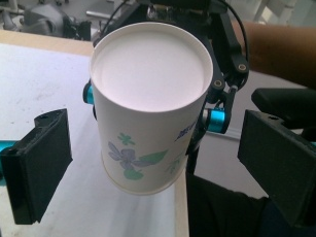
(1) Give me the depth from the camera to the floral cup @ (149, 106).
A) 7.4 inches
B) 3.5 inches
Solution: B)
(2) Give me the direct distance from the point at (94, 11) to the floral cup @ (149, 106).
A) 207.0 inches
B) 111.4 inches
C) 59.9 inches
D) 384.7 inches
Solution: B)
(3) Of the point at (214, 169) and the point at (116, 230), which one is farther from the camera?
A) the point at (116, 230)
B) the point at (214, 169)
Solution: B)
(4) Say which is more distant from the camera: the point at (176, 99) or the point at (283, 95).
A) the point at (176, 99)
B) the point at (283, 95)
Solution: B)
